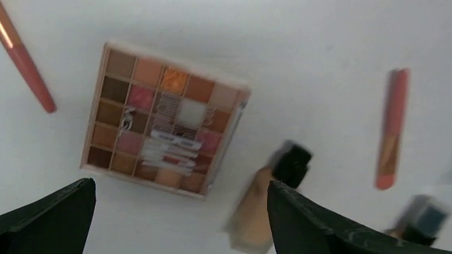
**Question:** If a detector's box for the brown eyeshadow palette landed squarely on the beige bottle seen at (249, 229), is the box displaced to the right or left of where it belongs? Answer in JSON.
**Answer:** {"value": "right"}

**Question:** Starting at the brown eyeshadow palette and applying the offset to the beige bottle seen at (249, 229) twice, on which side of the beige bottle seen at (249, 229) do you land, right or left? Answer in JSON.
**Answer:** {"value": "right"}

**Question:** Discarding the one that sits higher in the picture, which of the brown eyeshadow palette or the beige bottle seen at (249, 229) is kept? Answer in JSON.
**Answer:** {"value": "the beige bottle"}

